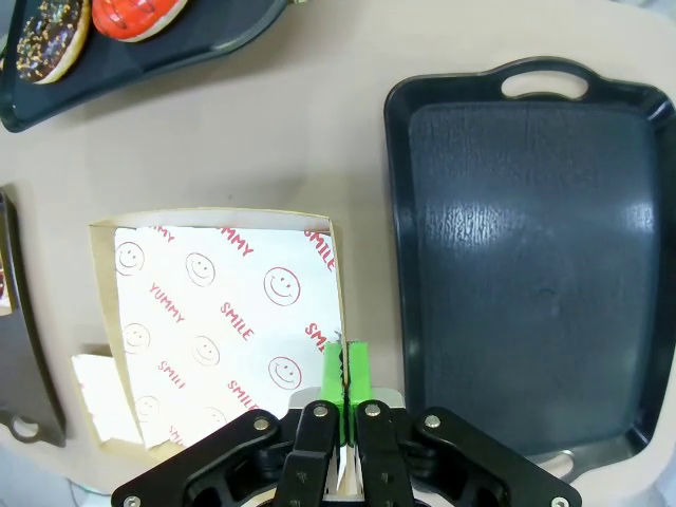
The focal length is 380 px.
the spot at (615,369) depth from viewpoint = 31.0 cm.
proximity winner the spot at (512,374) vs the spot at (317,278) = The spot at (317,278).
the spot at (480,379) camera depth = 32.9 cm.
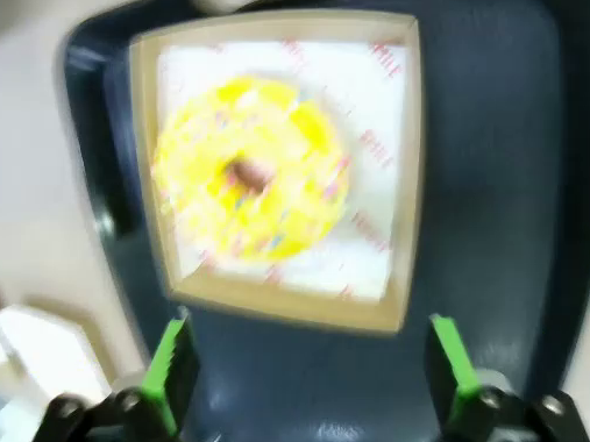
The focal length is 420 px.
the yellow donut near (246,171) depth from viewpoint = 18.9 cm.
proximity winner the spot at (443,41) vs the spot at (348,239) = The spot at (443,41).
the spot at (431,5) camera depth = 16.5 cm.
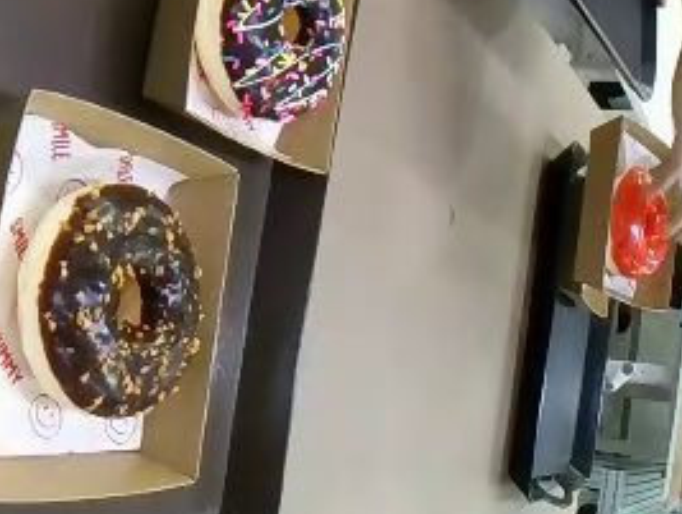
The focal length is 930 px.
the chocolate donut near (116,297) depth from viewpoint = 35.0 cm.
proximity winner the purple-pink sprinkled donut near (282,21) vs the spot at (93,310) = The spot at (93,310).
the spot at (297,136) camera depth = 50.1 cm.
